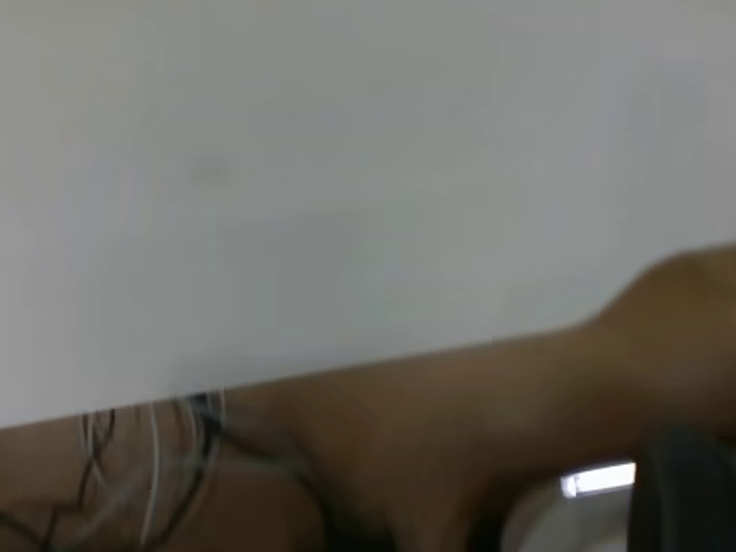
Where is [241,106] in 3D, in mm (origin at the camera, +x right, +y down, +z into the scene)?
(-58, -78, 475)

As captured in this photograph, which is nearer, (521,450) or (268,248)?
(268,248)

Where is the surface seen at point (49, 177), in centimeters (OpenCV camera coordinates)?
(-14.5, -4.5, 47.6)

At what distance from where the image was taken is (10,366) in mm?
473

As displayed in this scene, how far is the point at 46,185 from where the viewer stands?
475 millimetres

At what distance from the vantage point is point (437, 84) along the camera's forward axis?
0.474 meters

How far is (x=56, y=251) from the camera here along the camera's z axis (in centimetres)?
47.4

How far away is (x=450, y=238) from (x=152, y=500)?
0.230 m

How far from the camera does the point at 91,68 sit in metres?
0.477

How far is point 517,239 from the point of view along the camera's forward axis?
0.472 m

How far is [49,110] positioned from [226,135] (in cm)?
8.1

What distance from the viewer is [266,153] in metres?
0.475

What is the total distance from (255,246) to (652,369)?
239 millimetres

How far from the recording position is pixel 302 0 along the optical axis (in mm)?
476

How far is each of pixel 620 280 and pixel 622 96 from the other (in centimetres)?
8.5

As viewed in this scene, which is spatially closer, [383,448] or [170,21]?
[170,21]

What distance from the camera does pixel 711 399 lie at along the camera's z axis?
57.2 cm

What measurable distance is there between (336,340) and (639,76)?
0.608 feet

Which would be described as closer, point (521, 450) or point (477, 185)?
point (477, 185)

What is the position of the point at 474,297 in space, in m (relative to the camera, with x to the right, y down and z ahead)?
(0.049, 0.010, 0.471)

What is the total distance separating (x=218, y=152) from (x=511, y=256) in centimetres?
14.3
